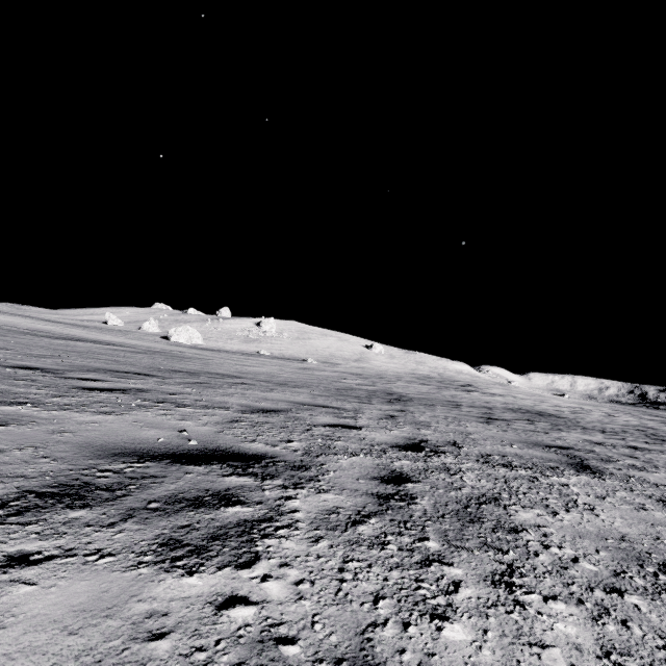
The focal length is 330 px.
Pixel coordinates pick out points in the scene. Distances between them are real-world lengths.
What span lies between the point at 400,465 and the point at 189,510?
1.87 metres

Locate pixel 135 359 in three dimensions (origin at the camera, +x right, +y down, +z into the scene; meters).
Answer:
(-6.80, 0.91, 11.48)

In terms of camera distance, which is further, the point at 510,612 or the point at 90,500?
the point at 90,500

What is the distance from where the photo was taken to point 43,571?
3.37 feet

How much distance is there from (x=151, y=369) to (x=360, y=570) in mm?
8664

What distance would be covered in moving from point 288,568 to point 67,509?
98cm

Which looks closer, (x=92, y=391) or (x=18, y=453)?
(x=18, y=453)

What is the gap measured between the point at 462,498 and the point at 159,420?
2.75m

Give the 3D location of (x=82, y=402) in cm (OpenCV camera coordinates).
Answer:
(-266, 74, 354)

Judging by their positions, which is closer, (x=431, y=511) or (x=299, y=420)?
(x=431, y=511)

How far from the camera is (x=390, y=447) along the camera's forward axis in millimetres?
3580

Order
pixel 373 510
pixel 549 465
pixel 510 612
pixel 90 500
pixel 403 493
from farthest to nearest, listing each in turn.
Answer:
1. pixel 549 465
2. pixel 403 493
3. pixel 373 510
4. pixel 90 500
5. pixel 510 612

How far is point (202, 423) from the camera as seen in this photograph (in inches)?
134

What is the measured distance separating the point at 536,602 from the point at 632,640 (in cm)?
27

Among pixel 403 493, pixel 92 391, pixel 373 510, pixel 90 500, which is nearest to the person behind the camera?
pixel 90 500

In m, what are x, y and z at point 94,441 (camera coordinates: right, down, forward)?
(-1.66, 0.76, 2.32)

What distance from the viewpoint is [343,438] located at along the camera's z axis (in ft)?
12.1

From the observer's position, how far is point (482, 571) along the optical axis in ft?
4.55

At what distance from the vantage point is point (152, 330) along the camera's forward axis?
50.2 m

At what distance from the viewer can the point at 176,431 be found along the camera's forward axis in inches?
115

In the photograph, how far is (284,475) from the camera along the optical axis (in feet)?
7.29

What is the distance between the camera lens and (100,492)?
159 cm

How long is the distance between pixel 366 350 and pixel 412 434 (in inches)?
2727
